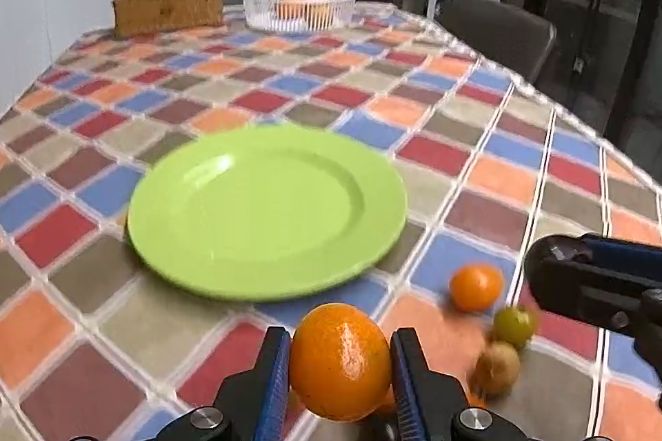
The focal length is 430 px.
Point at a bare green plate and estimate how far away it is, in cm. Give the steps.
Location: (269, 212)
Edge pixels: (126, 219), (408, 206)
Size in the image = √((408 - 126)² + (219 - 206)²) = 282 px
Physical size ≈ 21.5 cm
Distance from the camera = focal length × physical size / size in the image = 430 × 21.5 / 282 = 32.8 cm
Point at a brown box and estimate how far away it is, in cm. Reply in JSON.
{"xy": [169, 7], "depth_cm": 78.6}
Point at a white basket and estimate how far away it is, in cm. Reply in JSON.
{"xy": [298, 5], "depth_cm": 75.0}
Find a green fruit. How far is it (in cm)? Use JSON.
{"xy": [514, 326], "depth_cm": 23.6}
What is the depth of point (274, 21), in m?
0.786
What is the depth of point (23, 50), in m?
1.240
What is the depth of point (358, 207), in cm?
33.6
